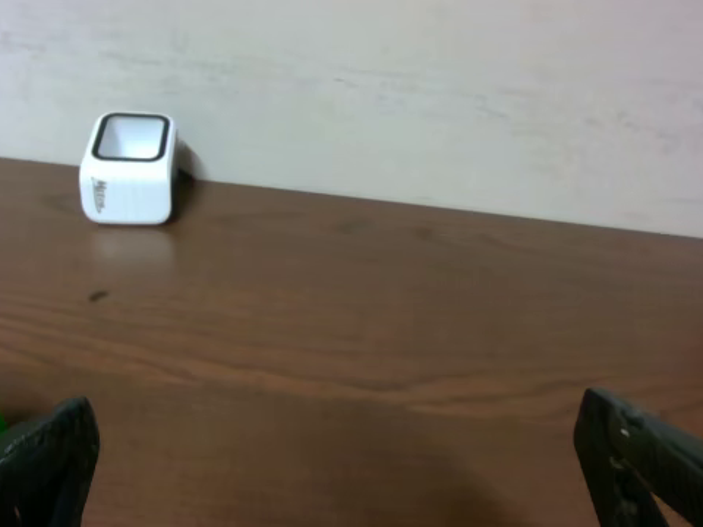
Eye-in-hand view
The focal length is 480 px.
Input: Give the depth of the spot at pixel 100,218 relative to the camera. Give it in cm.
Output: 47.0
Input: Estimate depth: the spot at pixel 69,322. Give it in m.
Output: 0.346
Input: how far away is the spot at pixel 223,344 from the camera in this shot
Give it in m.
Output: 0.348
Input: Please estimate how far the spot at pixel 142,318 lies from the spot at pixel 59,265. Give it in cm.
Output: 11.3
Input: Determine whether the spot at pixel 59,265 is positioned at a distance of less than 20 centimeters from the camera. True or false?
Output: False.
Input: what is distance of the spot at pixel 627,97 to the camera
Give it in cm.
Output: 54.7
